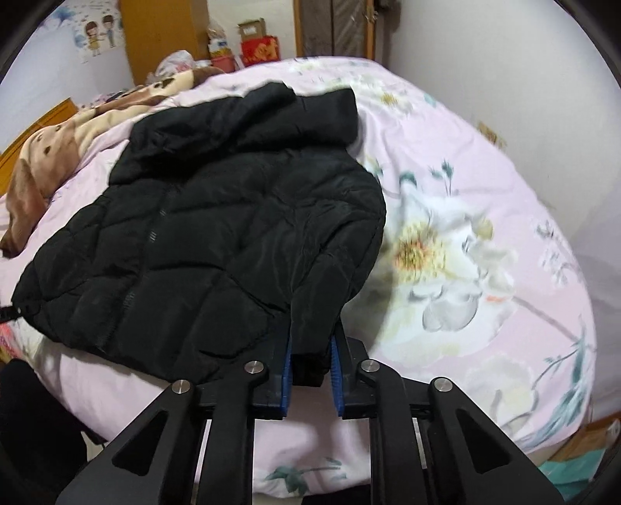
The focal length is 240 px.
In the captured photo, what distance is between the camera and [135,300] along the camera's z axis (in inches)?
7.02

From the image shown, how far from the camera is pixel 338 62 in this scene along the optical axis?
31.85 inches

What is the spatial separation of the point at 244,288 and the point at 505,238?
0.839ft

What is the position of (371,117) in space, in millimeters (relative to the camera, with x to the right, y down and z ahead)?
(114, -265, 370)

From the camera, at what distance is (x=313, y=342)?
3.93 inches

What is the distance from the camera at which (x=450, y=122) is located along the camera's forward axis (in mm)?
324

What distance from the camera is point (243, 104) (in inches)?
12.07

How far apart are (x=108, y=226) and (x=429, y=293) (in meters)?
0.401

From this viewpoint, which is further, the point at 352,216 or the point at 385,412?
the point at 352,216

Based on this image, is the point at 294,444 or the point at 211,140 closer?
the point at 294,444

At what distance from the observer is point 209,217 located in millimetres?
224

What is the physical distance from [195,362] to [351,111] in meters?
0.385

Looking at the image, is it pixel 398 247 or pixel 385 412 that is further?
pixel 398 247

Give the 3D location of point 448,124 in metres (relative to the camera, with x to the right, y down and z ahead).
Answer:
(0.251, -0.247, 0.323)

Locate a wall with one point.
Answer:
(504,58)

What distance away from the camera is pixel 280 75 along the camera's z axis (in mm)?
746

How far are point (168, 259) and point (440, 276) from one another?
0.824ft

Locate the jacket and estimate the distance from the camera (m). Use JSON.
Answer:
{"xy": [202, 232], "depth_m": 0.213}

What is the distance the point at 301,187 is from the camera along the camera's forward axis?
0.232m
